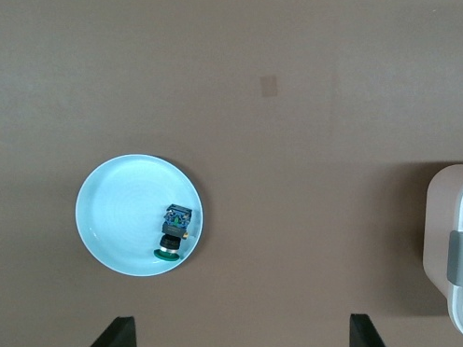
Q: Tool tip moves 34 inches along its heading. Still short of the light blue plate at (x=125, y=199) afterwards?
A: No
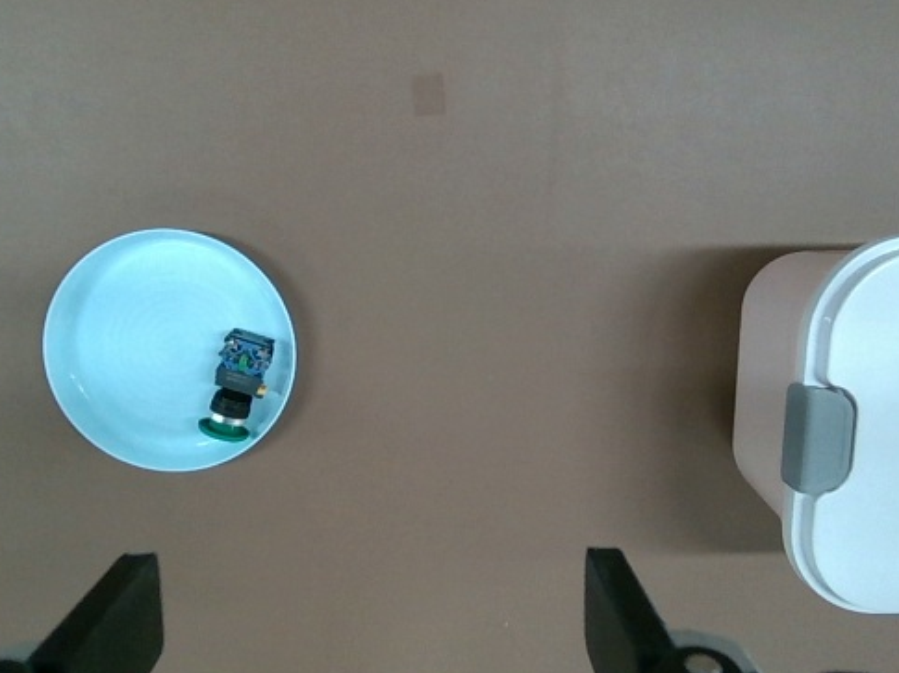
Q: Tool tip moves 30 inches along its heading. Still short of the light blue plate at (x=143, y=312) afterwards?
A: No
